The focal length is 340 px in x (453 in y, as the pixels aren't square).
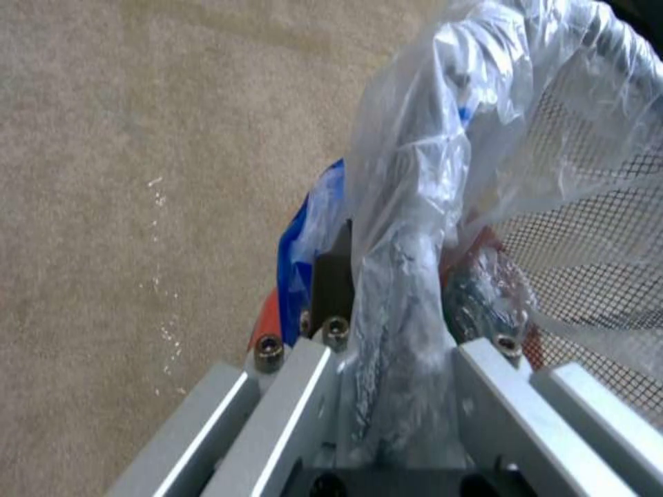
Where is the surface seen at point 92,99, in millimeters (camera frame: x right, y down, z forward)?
(-339, -158, 475)

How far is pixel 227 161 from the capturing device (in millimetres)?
532

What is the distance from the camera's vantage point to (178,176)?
488 mm

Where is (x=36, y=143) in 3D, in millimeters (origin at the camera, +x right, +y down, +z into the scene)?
(-373, -99, 423)

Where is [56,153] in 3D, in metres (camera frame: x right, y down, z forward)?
(-0.352, -0.091, 0.430)

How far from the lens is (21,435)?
32.6cm

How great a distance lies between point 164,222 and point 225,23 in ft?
1.179

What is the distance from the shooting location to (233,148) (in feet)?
1.791

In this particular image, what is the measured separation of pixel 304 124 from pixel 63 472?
508mm

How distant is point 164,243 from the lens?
445mm

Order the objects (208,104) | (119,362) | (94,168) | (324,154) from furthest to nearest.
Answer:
1. (324,154)
2. (208,104)
3. (94,168)
4. (119,362)

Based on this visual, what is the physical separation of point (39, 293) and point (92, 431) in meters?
0.131

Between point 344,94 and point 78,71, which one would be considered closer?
point 78,71

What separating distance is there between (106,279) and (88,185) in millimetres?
104

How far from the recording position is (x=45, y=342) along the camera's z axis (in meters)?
0.357

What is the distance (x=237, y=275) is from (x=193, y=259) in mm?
60

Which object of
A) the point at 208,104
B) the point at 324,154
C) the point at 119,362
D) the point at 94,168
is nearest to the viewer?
the point at 119,362

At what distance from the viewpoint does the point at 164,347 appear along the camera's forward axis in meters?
0.403

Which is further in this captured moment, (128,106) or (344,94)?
(344,94)

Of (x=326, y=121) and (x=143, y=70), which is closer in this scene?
(x=143, y=70)

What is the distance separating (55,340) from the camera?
1.184 feet

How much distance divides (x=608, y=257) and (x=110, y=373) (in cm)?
45.7

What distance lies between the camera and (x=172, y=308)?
0.422 meters
